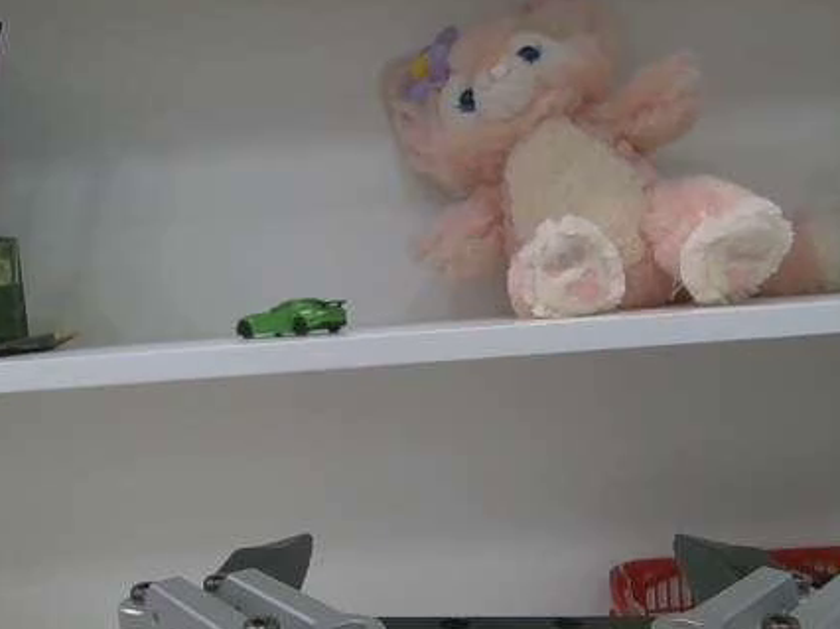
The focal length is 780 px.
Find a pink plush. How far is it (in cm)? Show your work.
Location: (505, 113)
Edge pixels: (467, 277), (695, 118)
Span in the image = √((695 − 467)² + (277 − 118)²) = 278 px
Physical span ≈ 20.3 cm
Distance = focal length × physical span / span in the image = 780 × 20.3 / 278 = 57.0 cm
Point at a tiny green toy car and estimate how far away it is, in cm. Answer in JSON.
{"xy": [300, 316], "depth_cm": 50.9}
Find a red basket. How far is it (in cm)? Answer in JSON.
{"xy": [651, 586], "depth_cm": 69.2}
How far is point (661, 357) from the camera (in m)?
0.691
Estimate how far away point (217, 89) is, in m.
0.672
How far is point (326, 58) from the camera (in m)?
0.667
